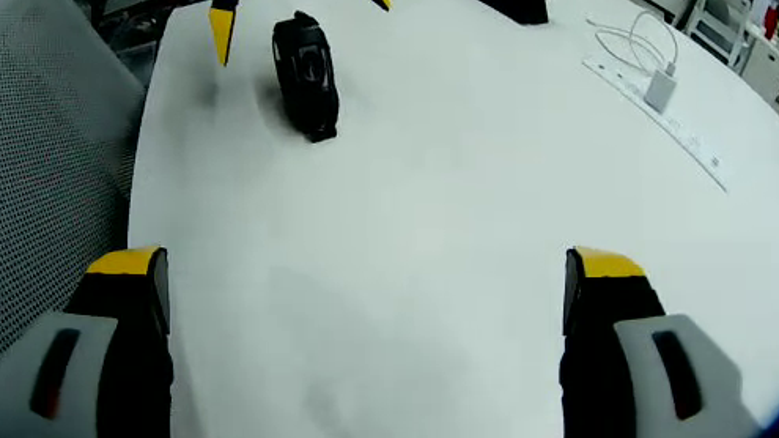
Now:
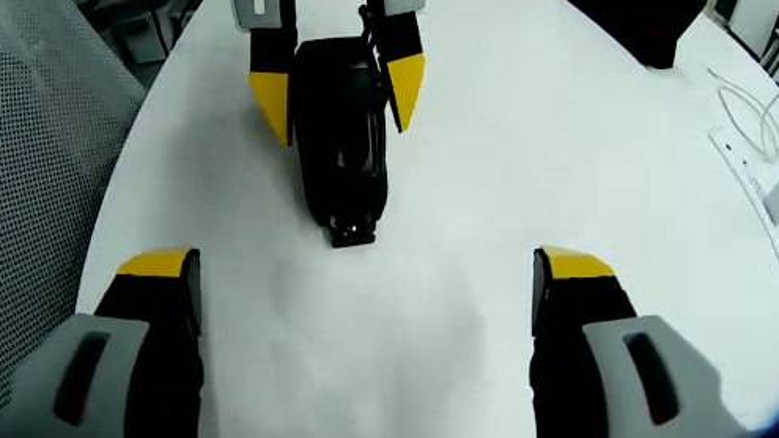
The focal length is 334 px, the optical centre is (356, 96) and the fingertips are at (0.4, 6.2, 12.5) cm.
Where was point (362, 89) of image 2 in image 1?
[315, 39]
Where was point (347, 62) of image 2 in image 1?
[303, 29]
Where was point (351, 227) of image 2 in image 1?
[320, 126]
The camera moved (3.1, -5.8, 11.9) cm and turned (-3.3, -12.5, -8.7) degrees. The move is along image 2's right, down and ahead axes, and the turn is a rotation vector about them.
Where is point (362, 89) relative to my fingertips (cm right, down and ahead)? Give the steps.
Match in image 1: (315, 39)
Lens distortion: small
Corrected for the turn = (315, 39) rotated by (3.3, 12.5, 8.7) degrees = (399, 19)
Shift in y = 19 − 89 = -70 px
Pixels from centre = 19 − 96 = -77 px
Depth = (focal length × move down − pixels from centre × move ahead) / shift = (334 × (-5.8) − (-77) × 11.9) / (-70) = (-1937.2 − (-916.3)) / (-70) = -1020.9 / (-70) = 14.6 cm
Right of the camera = (x − centre x) × depth / focal length = (362 − 356) × 14.6 / 334 = 0.3 cm
Down from the camera = (y − centre y) × depth / focal length = (89 − 96) × 14.6 / 334 = -0.3 cm
Offset = (right, down, depth) − fingertips = (0.3, -0.3, 14.6) − (0.4, 6.2, 12.5) = (-0.1, -6.5, 2.1) cm
Between the fingers? no
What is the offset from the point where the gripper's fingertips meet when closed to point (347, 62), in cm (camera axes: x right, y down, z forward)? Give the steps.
Match in image 1: (303, 29)
Lens distortion: small
Corrected for the turn = (303, 29) rotated by (3.3, 12.5, 8.7) degrees = (388, 8)
Shift in y = 8 − 62 = -54 px
Pixels from centre = 8 − 96 = -88 px
Depth = (focal length × move down − pixels from centre × move ahead) / shift = (334 × (-5.8) − (-88) × 11.9) / (-54) = (-1937.2 − (-1047.2)) / (-54) = -890 / (-54) = 16.5 cm
Right of the camera = (x − centre x) × depth / focal length = (347 − 356) × 16.5 / 334 = -0.4 cm
Down from the camera = (y − centre y) × depth / focal length = (62 − 96) × 16.5 / 334 = -1.7 cm
Offset = (right, down, depth) − fingertips = (-0.4, -1.7, 16.5) − (0.4, 6.2, 12.5) = (-0.8, -7.9, 4.0) cm
Between the fingers? no
